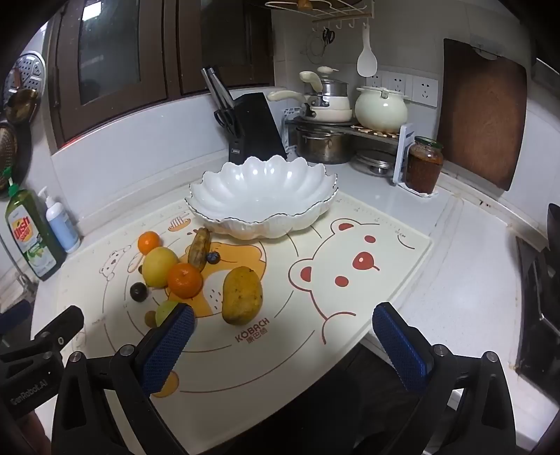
distance from the dark plum near x=138, y=291 to the mango near x=242, y=295? [centimetres] Leave out the unit.
16.4
Camera-to-dark plum near x=138, y=291 range? [centimetres] Leave out the unit.
25.5
What is the distance between the camera and the mango near x=242, y=295? [centimetres] Leave out the unit.
23.5
Can you tell how far the knife block near x=254, y=130 is from the camera? [centimetres] Leave out the unit.
52.4
Please tell me the depth of the empty white scalloped bowl near x=263, y=200 as seen from the camera. [centimetres] Leave out the unit.
46.5
How far into the scene is the rack near x=377, y=134, counting from the camera? [centimetres] Leave out the unit.
47.7
Next, the distance between the empty white scalloped bowl near x=263, y=200 and the jar near x=424, y=165. [centimetres] Leave out the unit.
41.5
Report the depth value at the cartoon-bear mat near x=368, y=291. [centimetres] Leave out the unit.
27.0
